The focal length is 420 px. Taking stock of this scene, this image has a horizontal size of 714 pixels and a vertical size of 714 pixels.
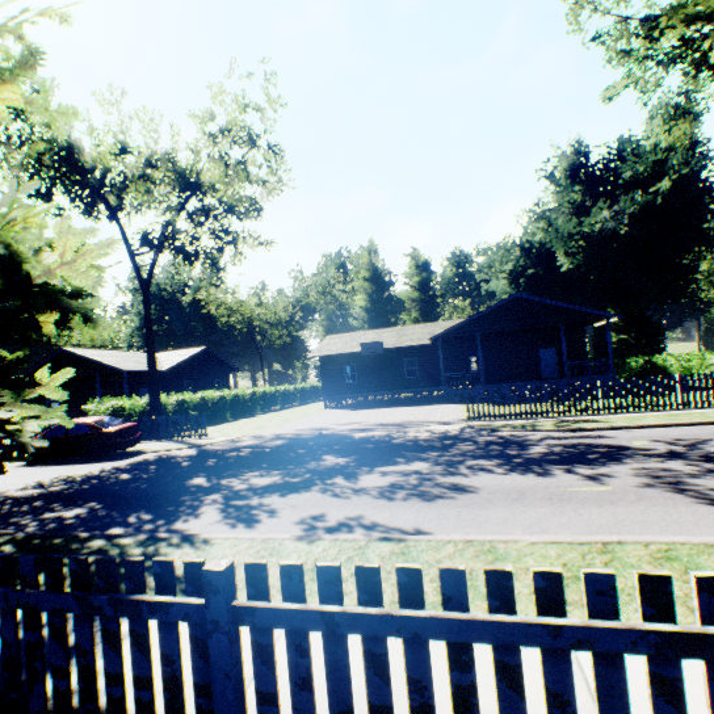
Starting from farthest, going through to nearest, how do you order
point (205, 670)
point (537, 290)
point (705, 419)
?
point (537, 290) > point (705, 419) > point (205, 670)

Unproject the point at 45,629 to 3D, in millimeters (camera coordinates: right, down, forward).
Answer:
(-2965, 2591, 3756)

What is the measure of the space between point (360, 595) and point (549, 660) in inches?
32.7

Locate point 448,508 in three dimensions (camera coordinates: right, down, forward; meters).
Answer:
(1.44, 2.44, 6.75)

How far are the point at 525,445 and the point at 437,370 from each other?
22211 mm

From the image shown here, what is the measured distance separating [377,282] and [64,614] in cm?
6834

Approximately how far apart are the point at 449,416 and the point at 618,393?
7.02 metres

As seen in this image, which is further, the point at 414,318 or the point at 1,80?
the point at 414,318

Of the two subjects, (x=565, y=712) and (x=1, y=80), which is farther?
(x=1, y=80)

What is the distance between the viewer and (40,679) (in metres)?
2.36

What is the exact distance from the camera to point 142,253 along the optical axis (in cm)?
2472

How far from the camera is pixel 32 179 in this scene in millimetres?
22828

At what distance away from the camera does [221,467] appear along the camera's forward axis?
11864 mm

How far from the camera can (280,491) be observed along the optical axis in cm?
865

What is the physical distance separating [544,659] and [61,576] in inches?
103

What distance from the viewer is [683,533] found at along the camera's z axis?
204 inches

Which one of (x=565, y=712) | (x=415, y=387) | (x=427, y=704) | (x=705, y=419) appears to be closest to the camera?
(x=565, y=712)

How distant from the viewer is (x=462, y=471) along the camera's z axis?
9061mm

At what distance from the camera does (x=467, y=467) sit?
30.8ft

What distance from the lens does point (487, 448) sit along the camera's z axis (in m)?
11.5

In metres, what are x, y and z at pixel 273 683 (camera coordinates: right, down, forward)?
(-0.42, 1.64, 2.04)

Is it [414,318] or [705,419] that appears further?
[414,318]

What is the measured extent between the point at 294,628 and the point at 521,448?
10236 mm
